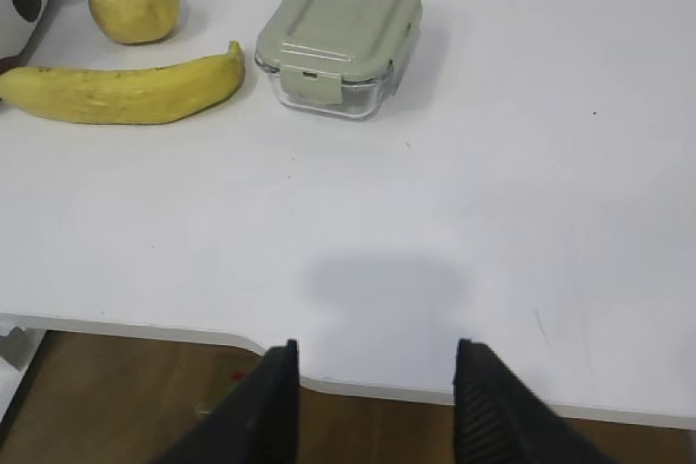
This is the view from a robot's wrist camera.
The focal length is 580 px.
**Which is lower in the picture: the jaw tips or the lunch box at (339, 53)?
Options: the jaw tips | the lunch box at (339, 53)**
the jaw tips

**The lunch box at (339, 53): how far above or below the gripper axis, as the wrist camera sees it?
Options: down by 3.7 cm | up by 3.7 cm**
up by 3.7 cm

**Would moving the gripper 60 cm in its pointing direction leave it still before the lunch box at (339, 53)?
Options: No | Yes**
No

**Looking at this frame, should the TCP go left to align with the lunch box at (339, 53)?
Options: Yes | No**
Yes

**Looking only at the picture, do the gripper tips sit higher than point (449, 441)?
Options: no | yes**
yes

